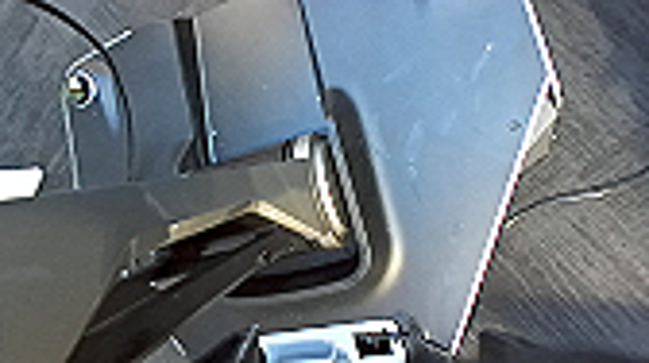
Between the spot at pixel (17,28) and the spot at pixel (457,276), which is at greater depth?
The spot at pixel (17,28).
For this image, is the spot at pixel (538,303) less than 0.89 meters away from the camera? Write 1 for yes and 0 for no.
1
How far from the camera would you say the spot at pixel (272,125) is? Roughly is fine.
Roughly 0.45 meters.
what is distance between the spot at pixel (17,28) and the spot at pixel (550,241)
Roughly is fine.
Roughly 1.35 meters.
If you stretched a string from the spot at pixel (538,303) straight to the spot at pixel (272,125), how long would it be? Roughly is fine.
Roughly 0.54 meters.
